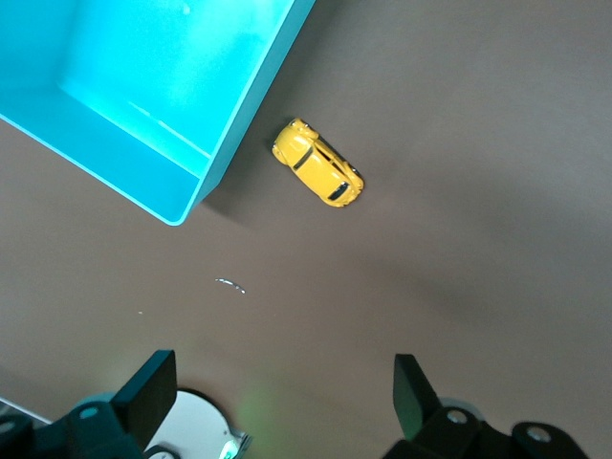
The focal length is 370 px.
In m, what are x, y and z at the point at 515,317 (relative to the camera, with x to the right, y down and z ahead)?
(0.245, 0.100, 0.435)

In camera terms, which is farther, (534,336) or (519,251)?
(534,336)

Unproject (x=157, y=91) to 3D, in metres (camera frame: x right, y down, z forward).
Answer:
(-0.167, -0.157, 0.405)

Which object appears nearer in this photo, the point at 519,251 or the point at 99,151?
the point at 99,151

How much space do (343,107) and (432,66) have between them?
0.093m

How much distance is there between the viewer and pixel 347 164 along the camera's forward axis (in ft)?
1.289

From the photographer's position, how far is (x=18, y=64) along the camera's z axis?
354 mm

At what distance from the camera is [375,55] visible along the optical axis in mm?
360

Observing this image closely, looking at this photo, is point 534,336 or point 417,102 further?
point 534,336

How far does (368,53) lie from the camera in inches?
14.16

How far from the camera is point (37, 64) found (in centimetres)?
37.3

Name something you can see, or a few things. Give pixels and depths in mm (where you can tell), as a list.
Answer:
- bin (251,103)
- car (318,176): 383 mm

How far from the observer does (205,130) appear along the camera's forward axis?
413 mm

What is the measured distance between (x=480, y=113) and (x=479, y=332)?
10.12 inches

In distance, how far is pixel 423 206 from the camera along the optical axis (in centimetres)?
40.6

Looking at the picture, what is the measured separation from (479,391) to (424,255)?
20.9cm

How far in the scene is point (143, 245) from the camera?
1.577ft

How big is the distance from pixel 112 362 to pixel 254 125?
432 millimetres
